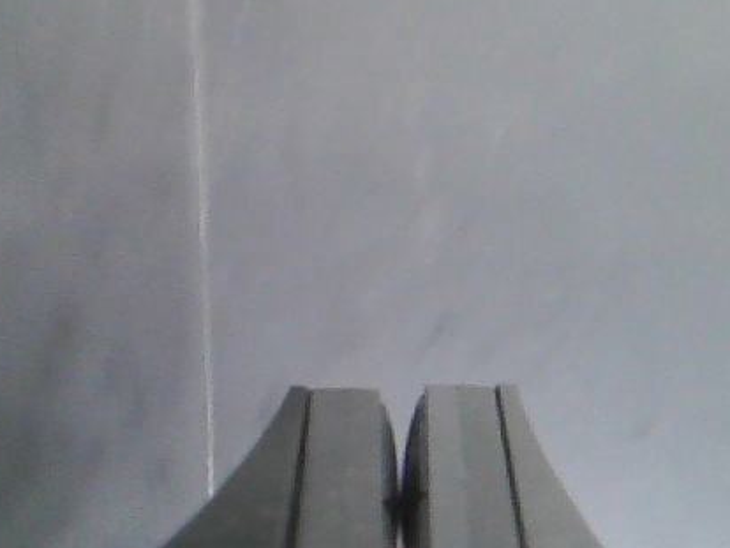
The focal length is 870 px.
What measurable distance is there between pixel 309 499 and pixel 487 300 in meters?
0.19

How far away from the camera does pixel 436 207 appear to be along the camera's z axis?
28.0 cm

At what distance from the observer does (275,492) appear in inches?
3.40

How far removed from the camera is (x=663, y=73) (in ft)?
1.09

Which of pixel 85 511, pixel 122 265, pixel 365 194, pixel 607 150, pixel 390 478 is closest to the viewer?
pixel 390 478

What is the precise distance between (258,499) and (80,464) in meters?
0.15

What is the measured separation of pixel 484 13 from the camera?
31.8cm

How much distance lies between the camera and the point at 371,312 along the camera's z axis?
0.26 metres

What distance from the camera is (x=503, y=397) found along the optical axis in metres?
0.10

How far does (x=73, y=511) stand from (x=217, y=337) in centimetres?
5.6

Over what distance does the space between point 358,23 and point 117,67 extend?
8.4 centimetres

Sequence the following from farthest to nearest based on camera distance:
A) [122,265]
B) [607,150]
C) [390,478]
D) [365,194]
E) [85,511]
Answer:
[607,150], [365,194], [122,265], [85,511], [390,478]

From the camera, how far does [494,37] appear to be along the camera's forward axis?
0.31 metres

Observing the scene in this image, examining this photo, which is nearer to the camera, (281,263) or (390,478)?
(390,478)

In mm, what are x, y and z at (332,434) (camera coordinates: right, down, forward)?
(-4, 17, 96)

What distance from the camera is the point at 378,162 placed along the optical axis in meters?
0.28

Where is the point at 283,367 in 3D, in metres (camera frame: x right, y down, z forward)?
(-0.023, 0.026, 0.248)

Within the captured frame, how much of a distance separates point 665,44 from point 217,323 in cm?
21.1

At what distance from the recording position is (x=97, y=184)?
253mm

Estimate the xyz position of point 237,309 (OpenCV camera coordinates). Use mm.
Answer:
(-36, 10, 250)

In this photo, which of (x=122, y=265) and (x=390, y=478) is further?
(x=122, y=265)

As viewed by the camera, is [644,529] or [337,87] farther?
[337,87]

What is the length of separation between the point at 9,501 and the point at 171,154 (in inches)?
4.12
